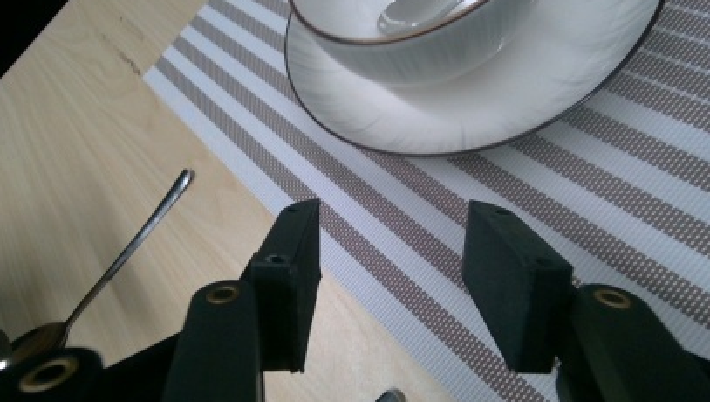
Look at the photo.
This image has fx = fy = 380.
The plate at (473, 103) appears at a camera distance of 7 in.
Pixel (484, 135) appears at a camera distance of 7 in.
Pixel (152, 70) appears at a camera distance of 12 in.
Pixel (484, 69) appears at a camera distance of 8 in.
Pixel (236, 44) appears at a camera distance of 11 in.
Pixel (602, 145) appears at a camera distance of 7 in.
